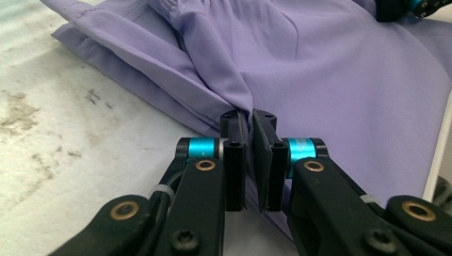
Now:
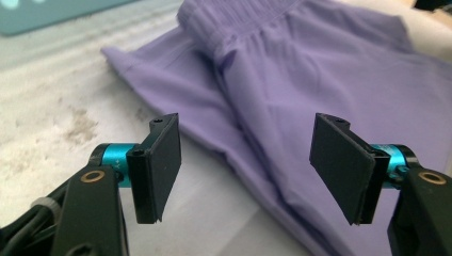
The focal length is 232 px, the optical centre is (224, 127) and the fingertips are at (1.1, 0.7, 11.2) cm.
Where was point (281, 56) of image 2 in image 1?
[255, 17]
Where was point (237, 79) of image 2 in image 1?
[199, 47]
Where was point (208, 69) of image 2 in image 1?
[172, 32]
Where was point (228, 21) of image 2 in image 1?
out of view
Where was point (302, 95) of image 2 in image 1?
[279, 62]
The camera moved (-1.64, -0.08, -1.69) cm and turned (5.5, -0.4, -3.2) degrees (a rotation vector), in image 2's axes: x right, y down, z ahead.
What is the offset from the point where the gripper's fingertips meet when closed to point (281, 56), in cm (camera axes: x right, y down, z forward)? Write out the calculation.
Match in image 1: (255, 17)
Lens distortion: small
Without the rotation = (255, 17) rotated by (-5.5, 0.4, 3.2) degrees = (261, 45)
Disparity in x = 261 - 281 = -20 px
Pixels from centre = 261 - 224 = 37 px
Depth = (focal length · move right - pixels from centre · move ahead) / disparity = (232 · (-1.64) - 37 · (-1.69)) / (-20) = (-380.48 - (-62.53)) / (-20) = -317.95 / (-20) = 15.9 cm
Right of the camera = (x - centre x) · depth / focal length = (281 - 224) · 15.9 / 232 = 3.9 cm
Down from the camera = (y - centre y) · depth / focal length = (56 - 127) · 15.9 / 232 = -4.9 cm
From the fingertips = (right, down, depth) - fingertips = (3.9, -4.9, 15.9) - (1.1, 0.7, 11.2) = (2.8, -5.6, 4.7) cm
Would the fingertips close on that exact spot? no
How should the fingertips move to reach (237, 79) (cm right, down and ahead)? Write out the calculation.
Match in image 1: (199, 47)
Lens distortion: small
Without the rotation = (199, 47) rotated by (-5.5, 0.4, 3.2) degrees = (205, 70)
Disparity in x = 205 - 237 = -32 px
Pixels from centre = 205 - 224 = -19 px
Depth = (focal length · move right - pixels from centre · move ahead) / disparity = (232 · (-1.64) - (-19) · (-1.69)) / (-32) = (-380.48 - 32.11) / (-32) = -412.59 / (-32) = 12.9 cm
Right of the camera = (x - centre x) · depth / focal length = (237 - 224) · 12.9 / 232 = 0.7 cm
Down from the camera = (y - centre y) · depth / focal length = (79 - 127) · 12.9 / 232 = -2.7 cm
From the fingertips = (right, down, depth) - fingertips = (0.7, -2.7, 12.9) - (1.1, 0.7, 11.2) = (-0.4, -3.4, 1.7) cm
Would the fingertips close on that exact spot? no
